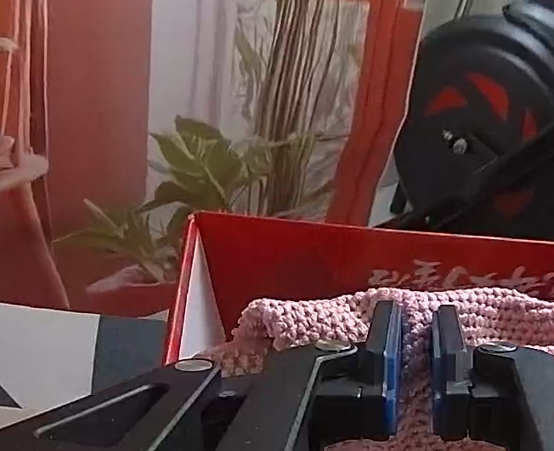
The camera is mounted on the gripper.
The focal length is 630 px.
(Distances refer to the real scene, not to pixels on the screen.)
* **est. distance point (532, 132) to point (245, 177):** 520 mm
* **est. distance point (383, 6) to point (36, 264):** 530 mm
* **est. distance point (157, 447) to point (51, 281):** 693 mm
